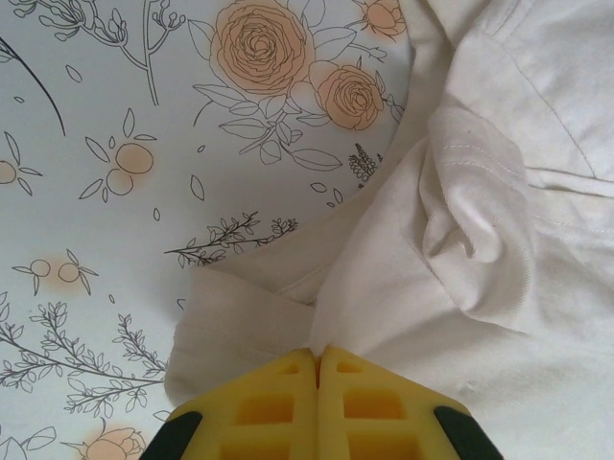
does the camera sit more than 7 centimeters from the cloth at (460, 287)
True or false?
True.

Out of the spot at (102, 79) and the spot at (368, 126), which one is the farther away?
The spot at (368, 126).

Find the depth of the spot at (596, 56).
17.0 centimeters.

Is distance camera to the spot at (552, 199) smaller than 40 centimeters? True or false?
True.

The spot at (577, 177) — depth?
17.6 centimeters.

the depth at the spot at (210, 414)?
6.3 centimeters.

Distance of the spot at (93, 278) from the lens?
13.3 centimeters.

